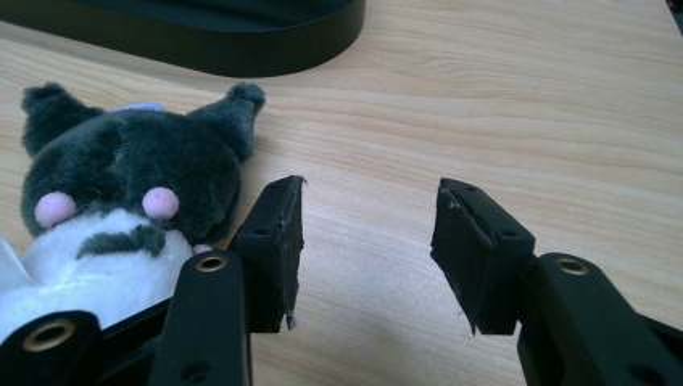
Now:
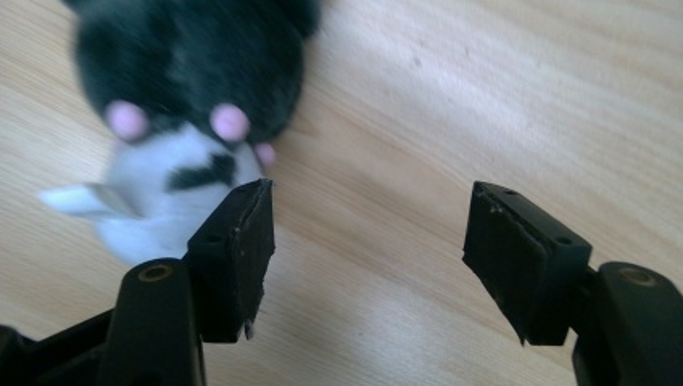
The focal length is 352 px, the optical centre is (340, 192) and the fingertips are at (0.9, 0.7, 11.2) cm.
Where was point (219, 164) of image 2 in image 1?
[144, 235]
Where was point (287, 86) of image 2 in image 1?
[222, 183]
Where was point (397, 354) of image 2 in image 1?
out of view
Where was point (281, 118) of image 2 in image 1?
[220, 215]
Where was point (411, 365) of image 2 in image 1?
out of view
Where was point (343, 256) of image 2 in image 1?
out of view
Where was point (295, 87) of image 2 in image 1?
[233, 189]
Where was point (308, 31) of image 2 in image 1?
[243, 153]
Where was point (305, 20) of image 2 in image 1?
[240, 144]
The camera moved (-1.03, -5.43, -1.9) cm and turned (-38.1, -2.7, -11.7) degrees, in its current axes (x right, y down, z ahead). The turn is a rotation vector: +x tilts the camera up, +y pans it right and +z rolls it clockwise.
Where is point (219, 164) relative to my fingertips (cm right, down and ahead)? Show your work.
In image 1: (144, 235)
Lens distortion: small
Corrected for the turn = (144, 235) rotated by (38.1, 2.7, 11.7) degrees = (150, -68)
Disparity in y = -68 − 164 = -232 px
Pixels from centre = -68 − 192 = -260 px
Depth = (focal length × move down − pixels from centre × move ahead) ÷ disparity = (352 × (-5.43) − (-260) × (-1.9)) ÷ (-232) = (-1911.36 − 494) ÷ (-232) = -2405.36 ÷ (-232) = 10.4 cm
Right of the camera = (x − centre x) × depth ÷ focal length = (219 − 340) × 10.4 ÷ 352 = -3.6 cm
Down from the camera = (y − centre y) × depth ÷ focal length = (164 − 192) × 10.4 ÷ 352 = -0.8 cm
From the fingertips = (right, down, depth) − fingertips = (-3.6, -0.8, 10.4) − (0.9, 0.7, 11.2) = (-4.5, -1.5, -0.8) cm
Is that point where the fingertips would close? maybe
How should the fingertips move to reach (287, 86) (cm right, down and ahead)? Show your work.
In image 1: (222, 183)
Lens distortion: small
Corrected for the turn = (222, 183) rotated by (38.1, 2.7, 11.7) degrees = (241, -129)
Disparity in y = -129 − 86 = -215 px
Pixels from centre = -129 − 192 = -321 px
Depth = (focal length × move down − pixels from centre × move ahead) ÷ disparity = (352 × (-5.43) − (-321) × (-1.9)) ÷ (-215) = (-1911.36 − 609.9) ÷ (-215) = -2521.26 ÷ (-215) = 11.7 cm
Right of the camera = (x − centre x) × depth ÷ focal length = (287 − 340) × 11.7 ÷ 352 = -1.8 cm
Down from the camera = (y − centre y) × depth ÷ focal length = (86 − 192) × 11.7 ÷ 352 = -3.5 cm
From the fingertips = (right, down, depth) − fingertips = (-1.8, -3.5, 11.7) − (0.9, 0.7, 11.2) = (-2.7, -4.2, 0.5) cm
Is that point where the fingertips would close? no
